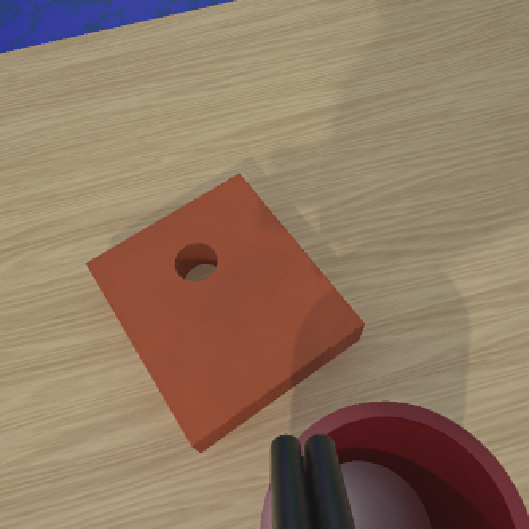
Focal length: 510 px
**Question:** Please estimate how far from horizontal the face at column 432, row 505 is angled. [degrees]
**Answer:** Around 82 deg.

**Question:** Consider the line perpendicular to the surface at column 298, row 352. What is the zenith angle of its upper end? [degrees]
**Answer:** Around 0 deg.

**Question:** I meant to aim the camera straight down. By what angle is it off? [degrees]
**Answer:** Around 26 deg.

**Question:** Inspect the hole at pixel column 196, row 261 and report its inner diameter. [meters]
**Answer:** Around 0.019 m.

